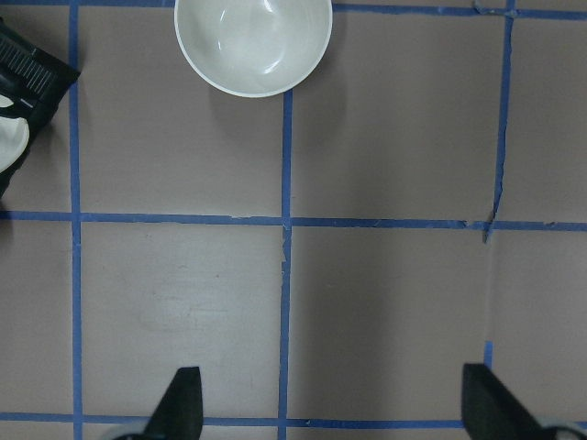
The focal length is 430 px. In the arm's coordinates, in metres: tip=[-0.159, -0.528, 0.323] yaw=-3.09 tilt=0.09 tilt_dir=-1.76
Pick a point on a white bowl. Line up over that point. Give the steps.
White bowl: pixel (253, 48)
Spot straight below the gripper: (303, 263)
Error right in the image ≈ -0.052 m
Error up in the image ≈ 0.241 m
Image right, in the arm's axes = (cos(yaw), sin(yaw)) = (cos(-3.09), sin(-3.09)) = (-0.999, -0.052)
Image up, in the arm's axes = (-sin(yaw), cos(yaw)) = (0.052, -0.999)
Move = error right × image right + error up × image up = -0.052 × (-0.999, -0.052) + 0.241 × (0.052, -0.999) = (0.064, -0.238) m
Target = tip + move = (-0.159, -0.528) + (0.064, -0.238) = (-0.095, -0.766) m
Distance to move = √(0.064² + (-0.238)²) = 0.246 m
Already lined up (within 0.02 m)? 0.246 ≥ 0.02, so no
